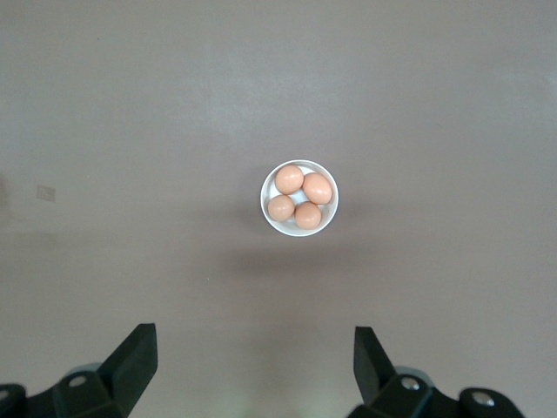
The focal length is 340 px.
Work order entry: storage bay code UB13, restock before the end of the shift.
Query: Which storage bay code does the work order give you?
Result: The work order gives the storage bay code UB13.
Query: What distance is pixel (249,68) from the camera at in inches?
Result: 20.6 inches
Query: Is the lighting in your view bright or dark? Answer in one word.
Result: Bright
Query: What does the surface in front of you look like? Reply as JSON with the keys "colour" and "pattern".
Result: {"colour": "grey", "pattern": "plain"}
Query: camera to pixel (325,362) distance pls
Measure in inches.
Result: 24.7 inches
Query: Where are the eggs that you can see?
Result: The eggs are in a round white bowl.
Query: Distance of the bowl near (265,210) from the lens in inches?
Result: 20.7 inches
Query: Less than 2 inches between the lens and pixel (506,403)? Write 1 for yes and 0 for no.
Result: 0
